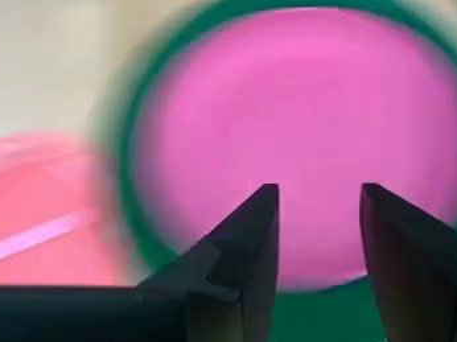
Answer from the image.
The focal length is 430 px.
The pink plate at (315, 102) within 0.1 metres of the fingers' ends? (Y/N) N
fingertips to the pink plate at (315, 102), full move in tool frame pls right by 0.016 metres, down by 0.035 metres, forward by 0.204 metres
